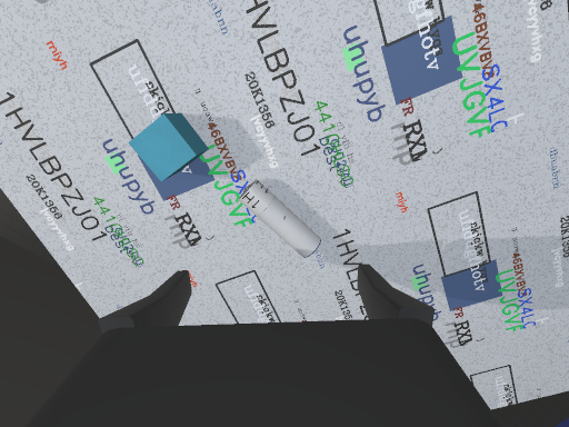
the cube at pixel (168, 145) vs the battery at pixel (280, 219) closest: the cube
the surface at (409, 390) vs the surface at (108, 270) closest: the surface at (409, 390)
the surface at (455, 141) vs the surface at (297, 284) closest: the surface at (455, 141)
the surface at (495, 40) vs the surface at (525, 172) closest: the surface at (495, 40)
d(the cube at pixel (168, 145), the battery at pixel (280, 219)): 9.2 cm
